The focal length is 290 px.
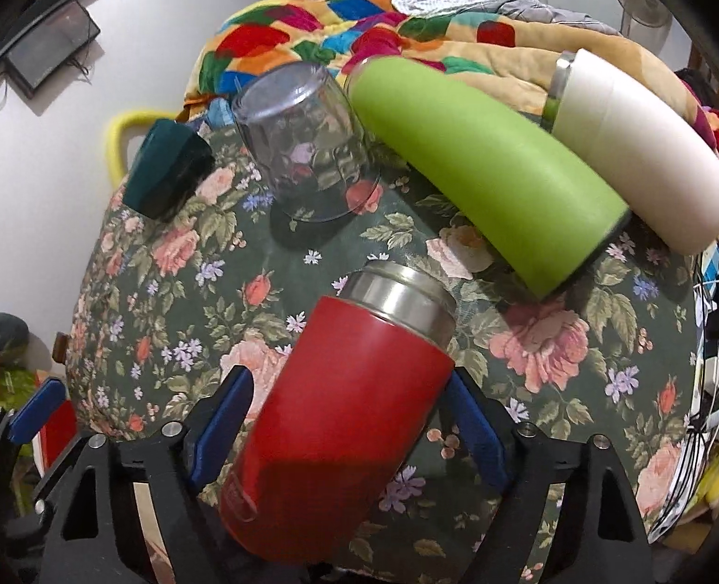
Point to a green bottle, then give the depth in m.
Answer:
(484, 179), 0.109 m

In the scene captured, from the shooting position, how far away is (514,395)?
12.0cm

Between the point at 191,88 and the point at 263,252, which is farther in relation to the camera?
the point at 191,88

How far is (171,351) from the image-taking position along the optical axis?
176 millimetres

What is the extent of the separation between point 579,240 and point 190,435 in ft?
0.469

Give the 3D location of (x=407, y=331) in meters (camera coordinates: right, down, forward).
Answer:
(0.015, 0.013, 0.090)

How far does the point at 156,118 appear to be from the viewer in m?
0.895

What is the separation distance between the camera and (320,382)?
0.089m

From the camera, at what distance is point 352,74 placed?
14.6 centimetres

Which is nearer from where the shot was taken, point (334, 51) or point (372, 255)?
point (372, 255)

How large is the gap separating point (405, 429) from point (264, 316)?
10.9 cm

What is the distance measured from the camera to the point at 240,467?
9.0 centimetres

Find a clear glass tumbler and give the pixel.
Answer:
(308, 152)

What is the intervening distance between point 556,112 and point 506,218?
88mm

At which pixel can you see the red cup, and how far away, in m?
[341,421], 0.084 m

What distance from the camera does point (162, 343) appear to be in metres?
0.181

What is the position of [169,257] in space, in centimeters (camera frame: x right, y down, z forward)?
(-16.5, -3.1, 21.0)

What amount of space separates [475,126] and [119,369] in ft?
1.044

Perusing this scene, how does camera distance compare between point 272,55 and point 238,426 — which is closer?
point 238,426

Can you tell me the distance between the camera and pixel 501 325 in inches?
5.22

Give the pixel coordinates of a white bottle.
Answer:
[634, 147]
